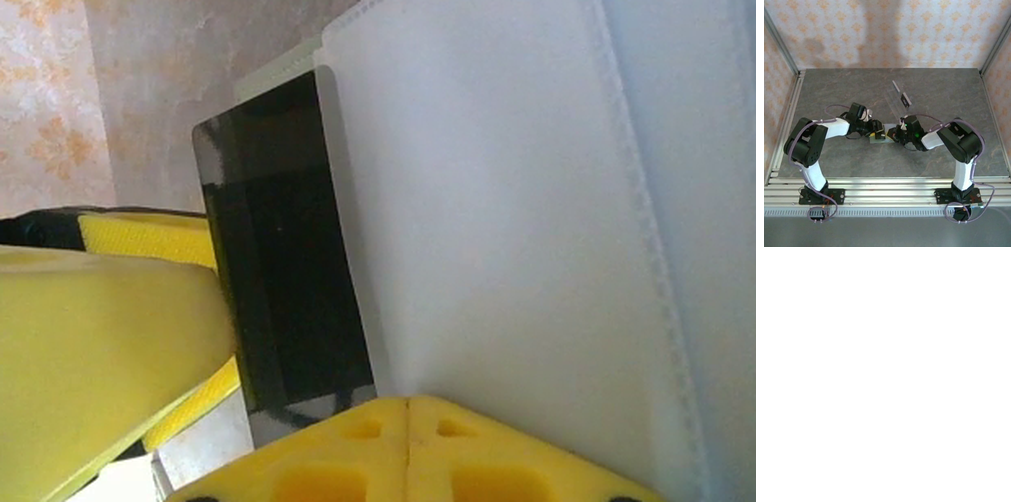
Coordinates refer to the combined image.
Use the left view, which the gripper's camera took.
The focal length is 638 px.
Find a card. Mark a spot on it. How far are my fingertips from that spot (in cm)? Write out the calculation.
Where the fingertips would meet: pixel (416, 428), depth ≈ 9.3 cm
Card: pixel (284, 246), depth ≈ 11.5 cm
Forward = object depth - fingertip depth = 11.5 - 9.3 = 2.2 cm
Right of the fingertips ≈ -2.3 cm
Down from the fingertips ≈ -2.5 cm
Distance = √(forward² + right² + down²) = √(2.2² + (-2.3)² + (-2.5)²) = 4.0 cm
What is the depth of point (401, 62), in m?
0.085
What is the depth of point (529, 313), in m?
0.073
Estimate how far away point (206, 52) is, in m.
0.213
